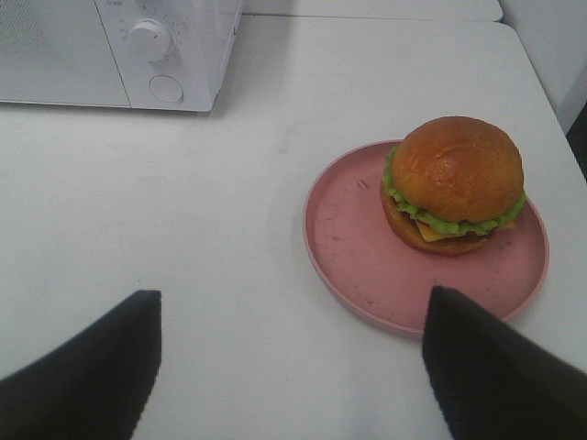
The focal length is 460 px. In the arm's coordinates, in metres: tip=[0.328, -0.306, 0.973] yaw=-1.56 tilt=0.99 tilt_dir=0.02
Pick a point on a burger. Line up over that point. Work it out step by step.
Burger: pixel (455, 183)
Spot straight below the gripper: below the picture
Error right in the picture ≈ 0.130 m
Error up in the picture ≈ 0.175 m
Picture right, in the arm's axes = (cos(yaw), sin(yaw)) = (cos(-1.56), sin(-1.56)) = (0.011, -1.000)
Picture up, in the arm's axes = (-sin(yaw), cos(yaw)) = (1.000, 0.011)
Move = error right × picture right + error up × picture up = 0.130 × (0.011, -1.000) + 0.175 × (1.000, 0.011) = (0.176, -0.128) m
Target = tip + move = (0.328, -0.306) + (0.176, -0.128) = (0.504, -0.434) m
Length of the move = √(0.176² + (-0.128)²) = 0.218 m
Lined up to begin with (within 0.02 m)? 0.218 ≥ 0.02, so no
